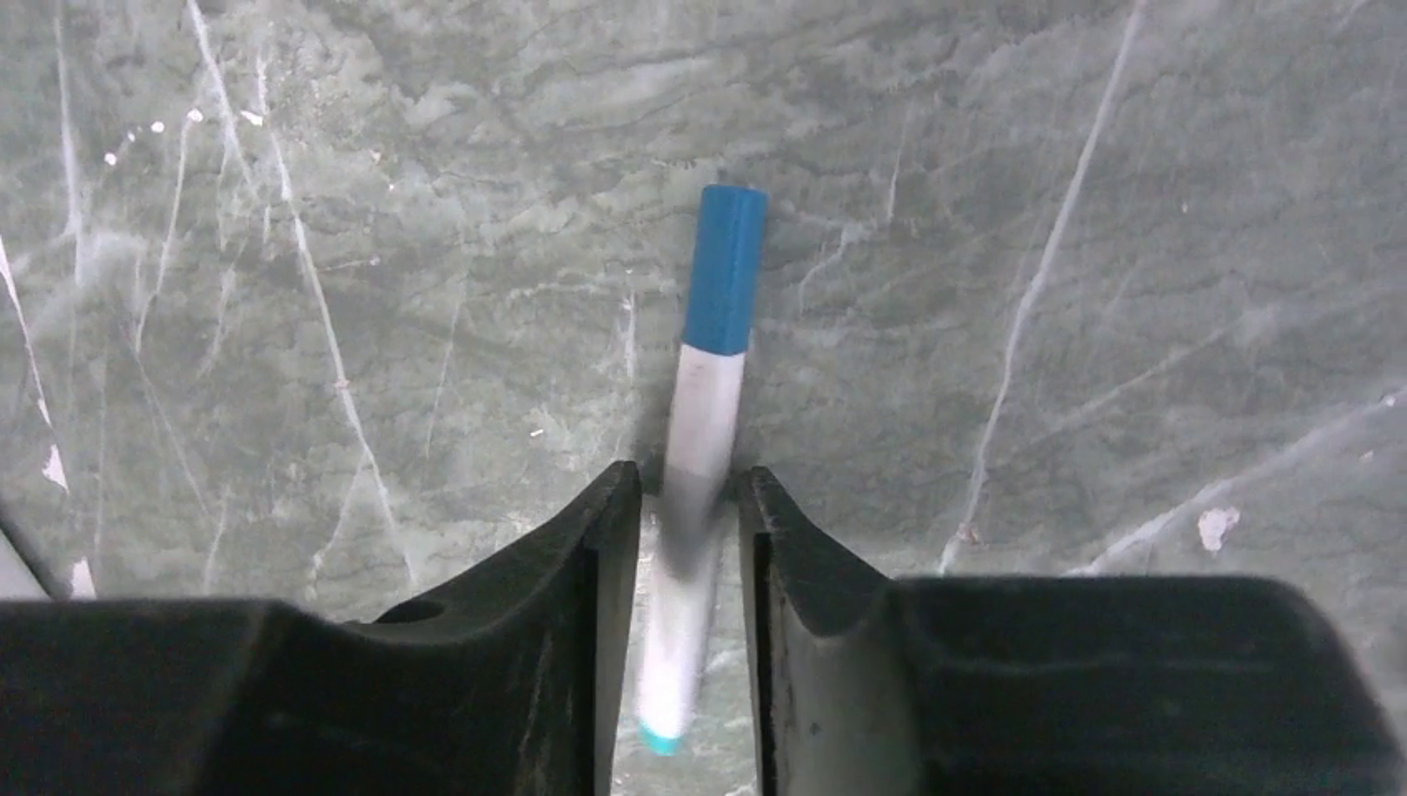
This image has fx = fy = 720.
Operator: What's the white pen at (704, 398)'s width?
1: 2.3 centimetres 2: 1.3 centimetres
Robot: 2
